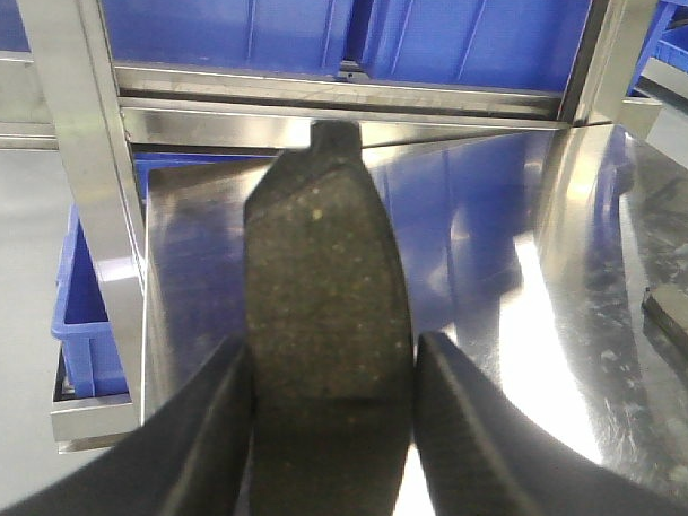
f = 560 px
How far back is the spot at pixel (527, 103) relative to the spot at pixel (205, 191), as seen by the camera?
18.1 cm
Work out how far the spot at pixel (232, 411) is from the camera's viewpoint.
9.3 cm
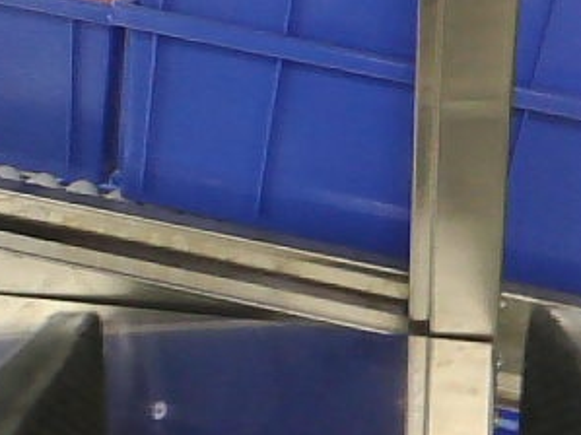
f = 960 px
How far back is the spot at pixel (181, 309) relative to the spot at pixel (350, 397), as seen by the camera?
11.2 cm
Work out how far the spot at pixel (440, 208) is from the camera's viewpoint.
66.3 cm
